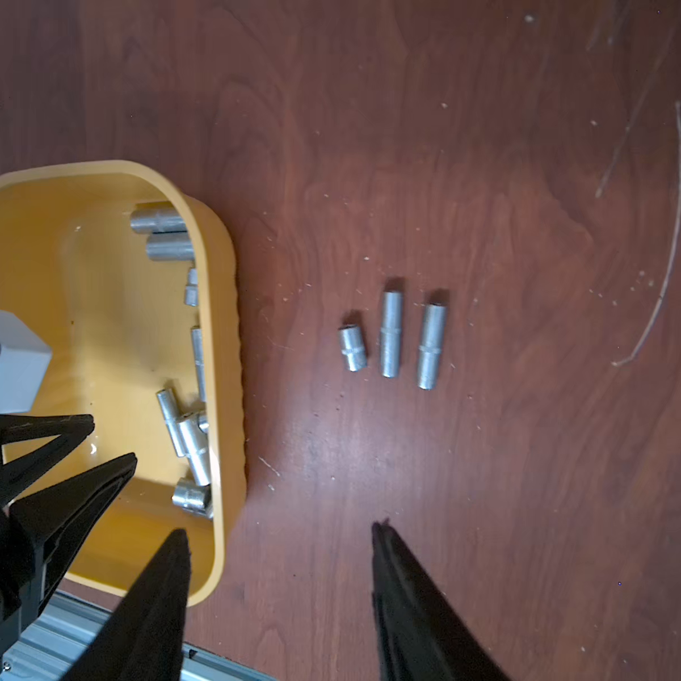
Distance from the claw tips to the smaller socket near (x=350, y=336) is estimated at 14.2 cm.
